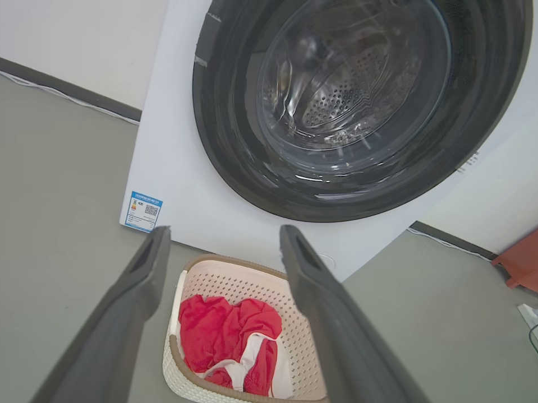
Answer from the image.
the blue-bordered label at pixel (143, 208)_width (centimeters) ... 7.6
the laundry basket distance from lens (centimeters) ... 61.1
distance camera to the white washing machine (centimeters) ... 51.3
